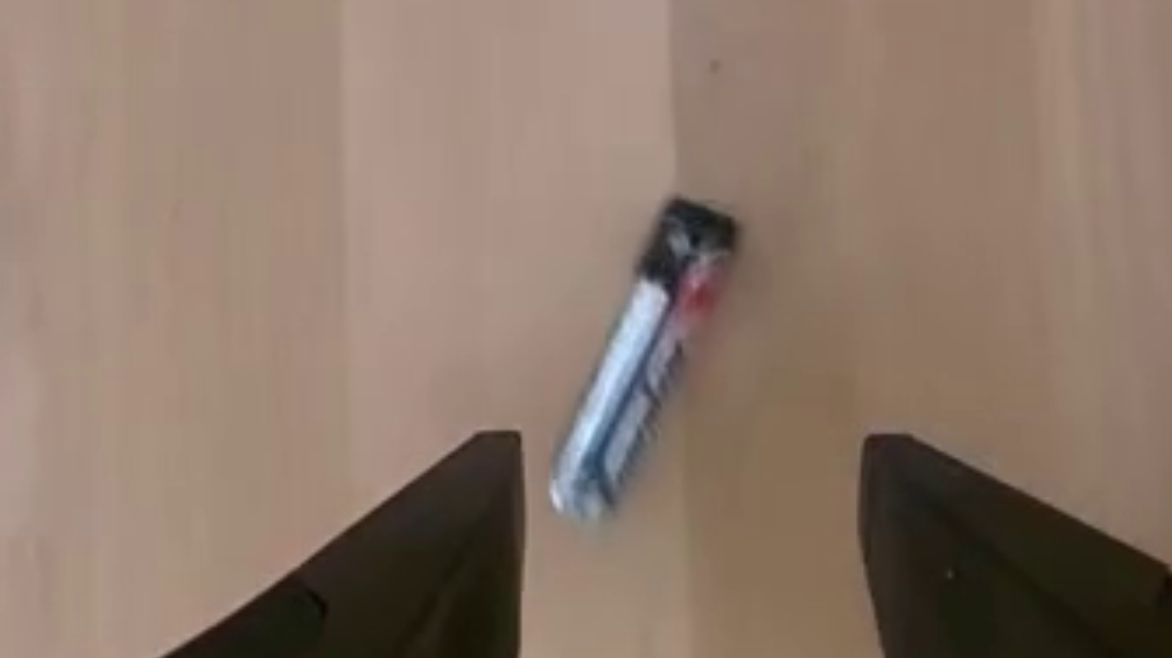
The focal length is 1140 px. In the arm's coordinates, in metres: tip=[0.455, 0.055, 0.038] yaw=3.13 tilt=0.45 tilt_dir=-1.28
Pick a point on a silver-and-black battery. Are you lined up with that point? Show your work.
Silver-and-black battery: pixel (694, 232)
Going straight down, the gripper lands at: (737, 452)
Offset right in the picture ≈ -0.005 m
Offset up in the picture ≈ 0.029 m
Picture right, in the arm's axes = (cos(yaw), sin(yaw)) = (cos(3.13), sin(3.13)) = (-1.000, 0.012)
Picture up, in the arm's axes = (-sin(yaw), cos(yaw)) = (-0.012, -1.000)
Move = offset right × picture right + offset up × picture up = -0.005 × (-1.000, 0.012) + 0.029 × (-0.012, -1.000) = (0.005, -0.029) m
Target = tip + move = (0.455, 0.055) + (0.005, -0.029) = (0.460, 0.026) m
Length of the move = √(0.005² + (-0.029)²) = 0.029 m
Lined up (within 0.02 m)? 0.029 ≥ 0.02, so no
